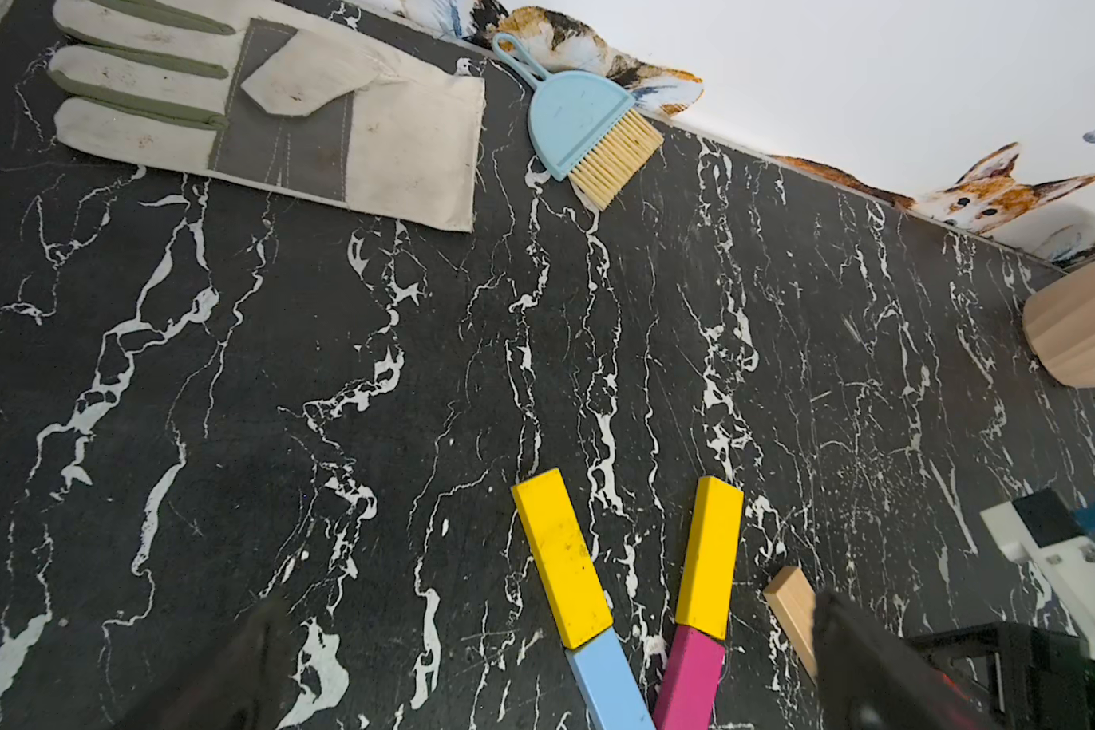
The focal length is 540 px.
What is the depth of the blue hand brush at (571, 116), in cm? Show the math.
Actual size ≈ 15.0 cm
Opposite edges: (493, 48), (634, 172)
Size in the image = √((634 - 493)² + (172 - 48)²) = 188 px
Distance from the camera = focal length × actual size / size in the image = 540 × 15.0 / 188 = 43.1 cm
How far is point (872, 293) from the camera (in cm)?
52.2
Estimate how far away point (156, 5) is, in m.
0.336
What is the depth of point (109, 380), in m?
0.271
